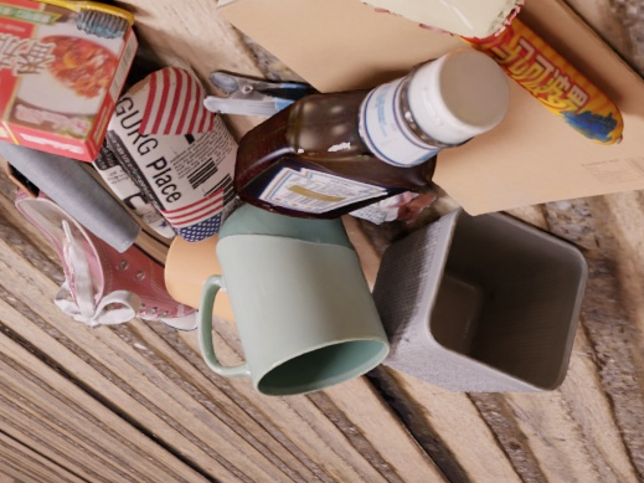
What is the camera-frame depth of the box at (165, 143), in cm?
68.7
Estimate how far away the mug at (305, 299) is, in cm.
70.1
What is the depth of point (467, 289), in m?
0.654
